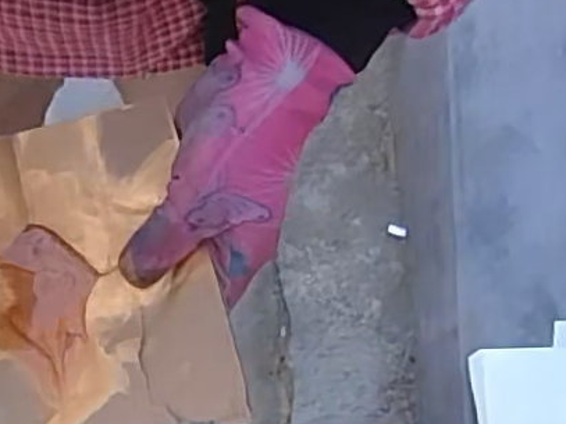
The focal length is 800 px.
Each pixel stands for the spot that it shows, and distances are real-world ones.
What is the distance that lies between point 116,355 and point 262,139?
0.375 ft

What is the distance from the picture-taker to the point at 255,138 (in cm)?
32.3

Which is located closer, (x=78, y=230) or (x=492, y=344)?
(x=78, y=230)

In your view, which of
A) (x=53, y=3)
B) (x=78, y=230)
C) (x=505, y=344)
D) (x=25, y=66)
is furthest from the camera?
(x=505, y=344)

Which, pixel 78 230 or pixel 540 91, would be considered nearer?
pixel 78 230

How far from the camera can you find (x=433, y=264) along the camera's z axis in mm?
1153

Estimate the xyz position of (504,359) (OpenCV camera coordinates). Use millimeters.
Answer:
(272, 185, 1039)

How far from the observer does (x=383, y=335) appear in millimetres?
1237

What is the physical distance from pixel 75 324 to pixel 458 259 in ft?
2.523

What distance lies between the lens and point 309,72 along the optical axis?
322mm

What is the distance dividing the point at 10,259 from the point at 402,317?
94.4 cm

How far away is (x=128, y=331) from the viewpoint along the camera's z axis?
0.349m

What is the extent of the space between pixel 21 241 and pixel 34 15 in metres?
0.136

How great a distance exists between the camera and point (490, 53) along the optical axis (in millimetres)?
1072

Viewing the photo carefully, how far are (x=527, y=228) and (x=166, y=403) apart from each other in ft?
2.660

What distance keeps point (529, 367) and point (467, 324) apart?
3.52 inches

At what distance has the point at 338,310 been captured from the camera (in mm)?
1245

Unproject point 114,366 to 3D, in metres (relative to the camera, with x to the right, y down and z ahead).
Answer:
(-0.074, 0.068, 0.344)

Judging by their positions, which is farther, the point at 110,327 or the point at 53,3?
the point at 53,3

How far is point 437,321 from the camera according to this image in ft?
3.657

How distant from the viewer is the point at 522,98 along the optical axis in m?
1.079

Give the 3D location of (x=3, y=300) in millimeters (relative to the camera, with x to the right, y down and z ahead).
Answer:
(-126, 40, 348)

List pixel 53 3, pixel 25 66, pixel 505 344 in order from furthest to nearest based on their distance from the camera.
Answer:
pixel 505 344 > pixel 25 66 > pixel 53 3
